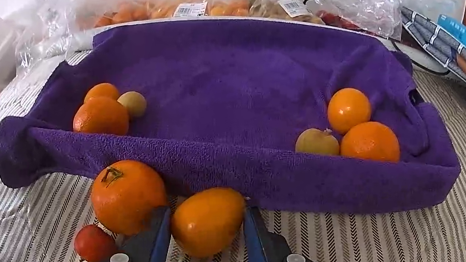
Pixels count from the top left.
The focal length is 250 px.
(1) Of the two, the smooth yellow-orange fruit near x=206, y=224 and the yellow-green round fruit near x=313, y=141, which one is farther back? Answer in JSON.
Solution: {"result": "yellow-green round fruit"}
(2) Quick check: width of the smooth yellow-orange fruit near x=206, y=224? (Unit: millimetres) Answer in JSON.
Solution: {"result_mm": 38}
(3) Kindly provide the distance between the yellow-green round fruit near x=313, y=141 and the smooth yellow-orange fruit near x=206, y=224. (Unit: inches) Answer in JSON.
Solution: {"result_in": 3.1}
